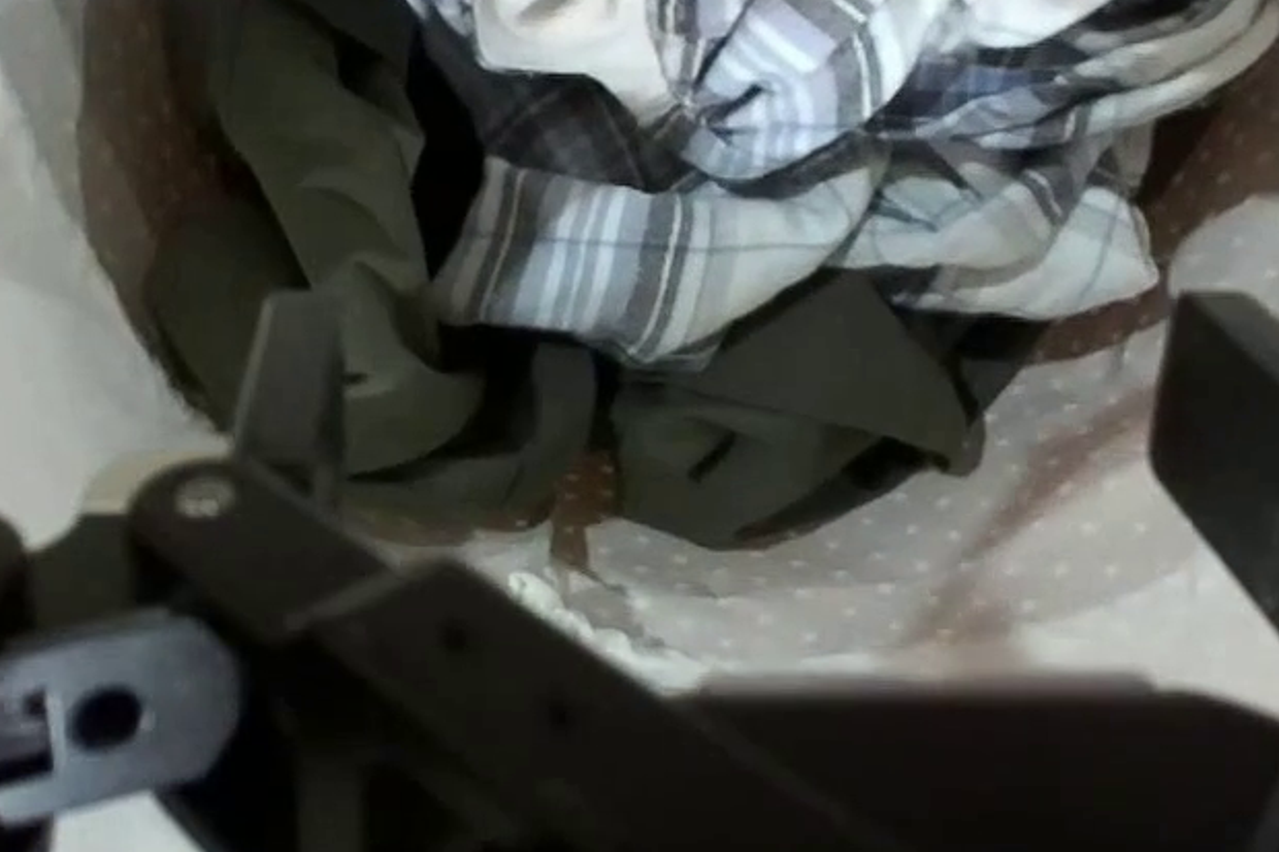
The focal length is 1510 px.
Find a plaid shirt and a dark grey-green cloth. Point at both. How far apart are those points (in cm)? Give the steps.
Plaid shirt: pixel (873, 141), depth ≈ 43.8 cm
Dark grey-green cloth: pixel (756, 440), depth ≈ 49.0 cm
Offset across the image ≈ 9.8 cm
Depth offset = 49.0 − 43.8 = 5.2 cm
Straight-line distance = √(offset across the image² + depth offset²) = √(9.8² + 5.2²) = 11.1 cm
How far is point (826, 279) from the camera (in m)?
0.476
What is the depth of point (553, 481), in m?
0.496
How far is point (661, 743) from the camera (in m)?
0.081
